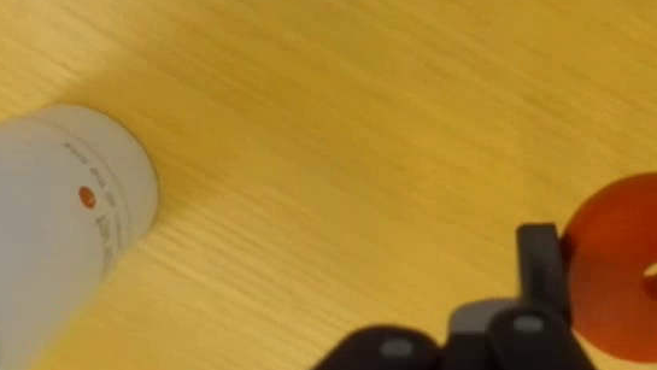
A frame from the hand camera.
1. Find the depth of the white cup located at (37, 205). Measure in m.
Roughly 0.281 meters from the viewpoint.
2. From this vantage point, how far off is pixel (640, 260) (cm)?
15.0 centimeters.
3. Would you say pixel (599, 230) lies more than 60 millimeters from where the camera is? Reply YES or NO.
YES.
